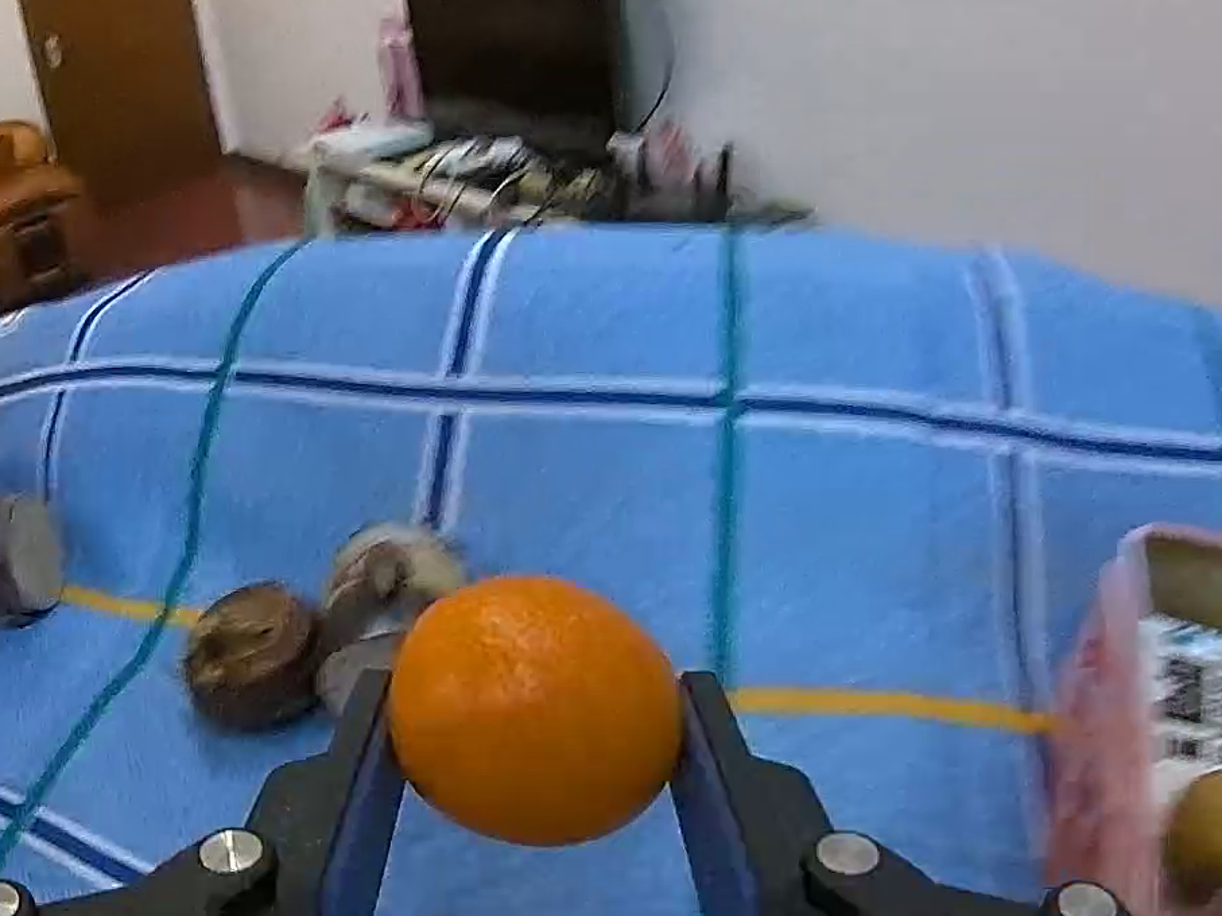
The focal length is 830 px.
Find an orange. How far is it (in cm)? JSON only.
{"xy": [532, 705], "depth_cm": 9.5}
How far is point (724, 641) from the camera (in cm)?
19.2
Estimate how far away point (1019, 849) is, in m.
0.140
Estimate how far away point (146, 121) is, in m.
3.677
